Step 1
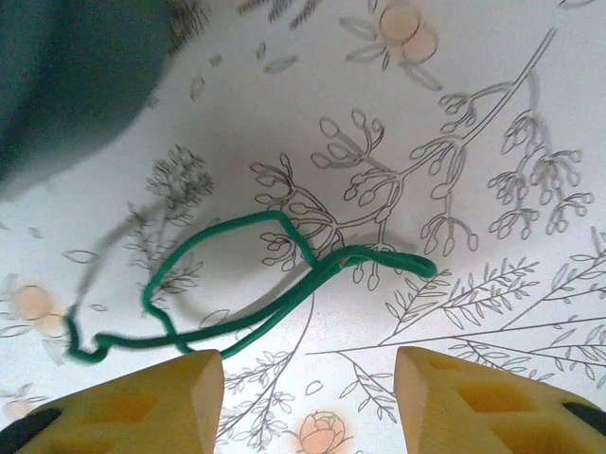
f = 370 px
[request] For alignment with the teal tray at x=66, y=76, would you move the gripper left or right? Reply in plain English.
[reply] To grasp the teal tray at x=66, y=76, the jaws have to slide left.
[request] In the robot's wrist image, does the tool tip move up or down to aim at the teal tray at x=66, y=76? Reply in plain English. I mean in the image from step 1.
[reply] To point right at the teal tray at x=66, y=76, the image-frame shift for the gripper is up.
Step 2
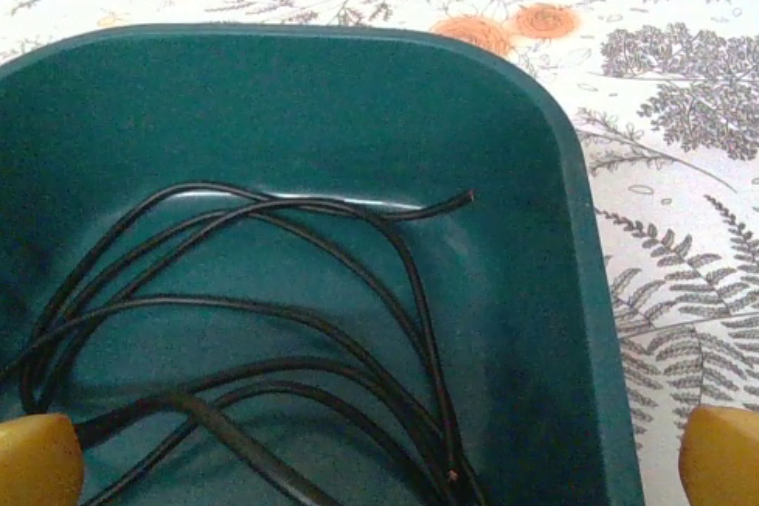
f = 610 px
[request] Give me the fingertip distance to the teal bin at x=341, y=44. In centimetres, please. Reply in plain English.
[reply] From the end effector fingertips to the teal bin at x=341, y=44 it is 11.0 cm.
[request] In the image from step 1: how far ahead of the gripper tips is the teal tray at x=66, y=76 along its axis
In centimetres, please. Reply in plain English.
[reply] Counting only the direction the gripper points, the teal tray at x=66, y=76 is ahead of the jaw tips by 3.8 cm.
